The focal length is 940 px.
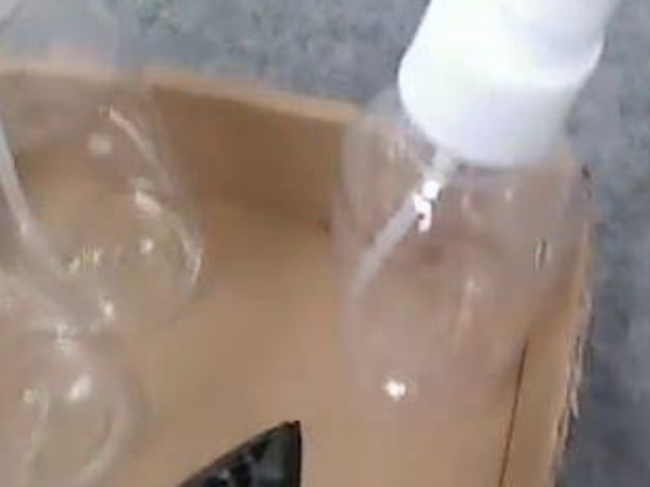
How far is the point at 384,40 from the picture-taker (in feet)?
0.928

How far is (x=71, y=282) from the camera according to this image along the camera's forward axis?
24.1 centimetres

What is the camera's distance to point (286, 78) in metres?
0.274

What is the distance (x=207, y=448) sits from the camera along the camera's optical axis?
0.224 metres

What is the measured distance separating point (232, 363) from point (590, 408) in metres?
0.089

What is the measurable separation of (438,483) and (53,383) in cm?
9.6

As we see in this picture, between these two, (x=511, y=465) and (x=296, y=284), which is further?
(x=296, y=284)

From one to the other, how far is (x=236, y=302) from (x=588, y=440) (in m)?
0.093

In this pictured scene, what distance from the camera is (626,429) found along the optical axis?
0.219 metres

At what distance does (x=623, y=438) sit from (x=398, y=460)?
0.054m

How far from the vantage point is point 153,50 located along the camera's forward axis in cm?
28.1

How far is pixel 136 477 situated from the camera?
0.725 ft

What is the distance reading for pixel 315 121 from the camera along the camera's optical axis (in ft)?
0.669

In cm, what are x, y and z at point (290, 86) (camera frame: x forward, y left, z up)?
(27.3, 1.0, 4.5)

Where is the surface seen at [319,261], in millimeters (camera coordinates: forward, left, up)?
(244, 1, -5)

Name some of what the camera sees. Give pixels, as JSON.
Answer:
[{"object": "corner bottle", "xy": [476, 225]}]

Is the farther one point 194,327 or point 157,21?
point 157,21

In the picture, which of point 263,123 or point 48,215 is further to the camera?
point 48,215
